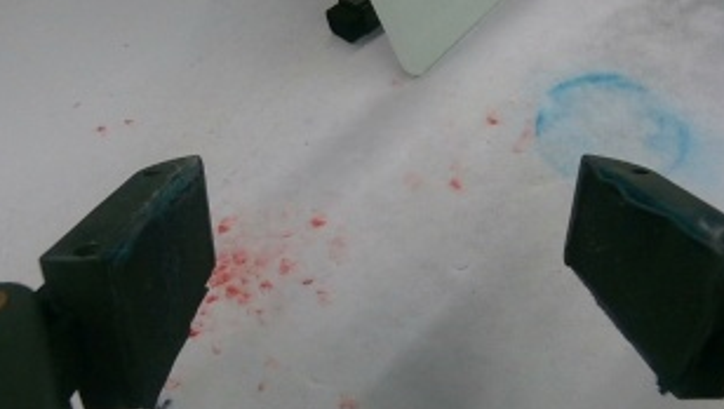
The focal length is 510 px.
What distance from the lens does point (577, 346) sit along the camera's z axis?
13.0cm

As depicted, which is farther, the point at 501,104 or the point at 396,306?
the point at 501,104

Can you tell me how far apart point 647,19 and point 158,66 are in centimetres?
20.4

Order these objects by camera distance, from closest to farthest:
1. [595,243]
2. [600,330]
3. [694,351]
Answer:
[694,351] → [595,243] → [600,330]

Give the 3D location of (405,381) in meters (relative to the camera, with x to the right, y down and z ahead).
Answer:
(0.011, 0.047, 0.133)

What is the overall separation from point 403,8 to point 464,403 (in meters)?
0.13

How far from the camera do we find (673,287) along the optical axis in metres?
0.08

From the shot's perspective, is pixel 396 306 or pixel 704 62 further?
pixel 704 62

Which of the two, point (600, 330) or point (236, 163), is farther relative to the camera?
point (236, 163)

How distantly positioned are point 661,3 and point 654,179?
0.14 meters

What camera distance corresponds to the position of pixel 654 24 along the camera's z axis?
18.9 centimetres

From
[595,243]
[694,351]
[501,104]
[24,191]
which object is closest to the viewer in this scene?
[694,351]

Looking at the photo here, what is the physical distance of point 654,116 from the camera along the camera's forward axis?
0.17 metres

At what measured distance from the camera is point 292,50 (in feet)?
0.73

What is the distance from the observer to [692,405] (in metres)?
0.12

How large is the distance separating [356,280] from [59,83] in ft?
0.61

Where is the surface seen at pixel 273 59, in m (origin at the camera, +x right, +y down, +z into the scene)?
(-0.038, -0.062, 0.221)

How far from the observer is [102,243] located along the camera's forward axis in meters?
0.07

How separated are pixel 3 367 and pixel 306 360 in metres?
0.09

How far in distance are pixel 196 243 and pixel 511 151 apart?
110 mm

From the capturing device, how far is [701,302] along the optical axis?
0.244ft

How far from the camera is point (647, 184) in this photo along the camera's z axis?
0.09m

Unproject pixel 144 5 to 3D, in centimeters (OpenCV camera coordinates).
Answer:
(-11.4, -10.4, 26.9)
